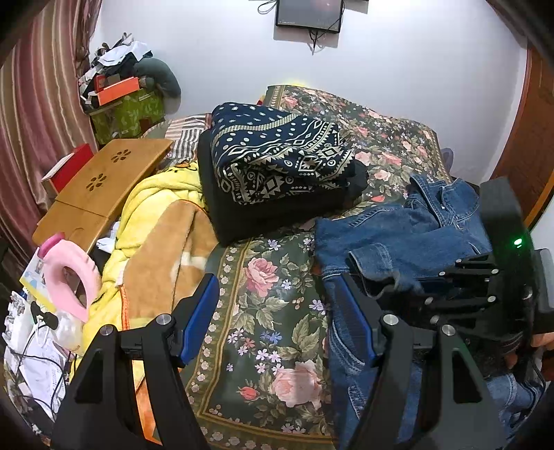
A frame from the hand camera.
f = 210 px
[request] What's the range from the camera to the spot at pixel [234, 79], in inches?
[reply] Close to 46.4 inches.
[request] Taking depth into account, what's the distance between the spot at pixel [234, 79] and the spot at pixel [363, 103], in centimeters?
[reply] Just about 91.1 centimeters.
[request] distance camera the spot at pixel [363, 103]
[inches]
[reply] It's about 48.7 inches away.
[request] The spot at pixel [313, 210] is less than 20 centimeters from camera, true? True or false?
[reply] false
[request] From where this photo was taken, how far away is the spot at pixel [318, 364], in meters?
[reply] It's 0.183 meters away.
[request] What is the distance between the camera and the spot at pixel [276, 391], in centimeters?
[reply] Looks like 16.8 centimeters.
